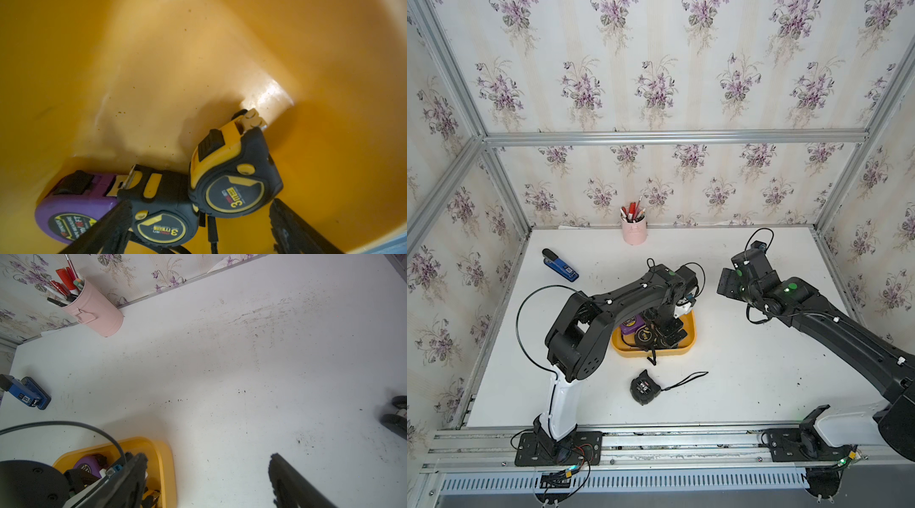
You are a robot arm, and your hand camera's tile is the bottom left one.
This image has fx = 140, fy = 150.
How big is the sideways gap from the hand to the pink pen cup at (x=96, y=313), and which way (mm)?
left by 284 millimetres
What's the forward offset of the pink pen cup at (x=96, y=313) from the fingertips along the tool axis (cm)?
34.0 centimetres
